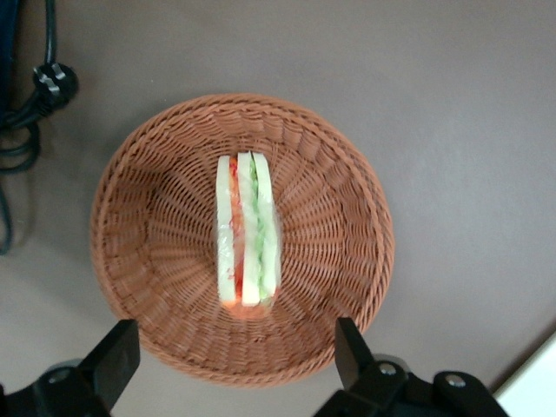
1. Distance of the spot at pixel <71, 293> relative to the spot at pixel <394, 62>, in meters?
0.445 meters
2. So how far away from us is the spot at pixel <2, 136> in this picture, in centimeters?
36.6 centimeters
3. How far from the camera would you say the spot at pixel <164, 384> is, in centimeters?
42.1 centimeters
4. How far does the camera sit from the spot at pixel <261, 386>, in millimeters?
347 millimeters
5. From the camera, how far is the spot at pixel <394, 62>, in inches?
13.0 inches
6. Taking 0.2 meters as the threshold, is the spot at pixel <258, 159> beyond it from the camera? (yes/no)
yes
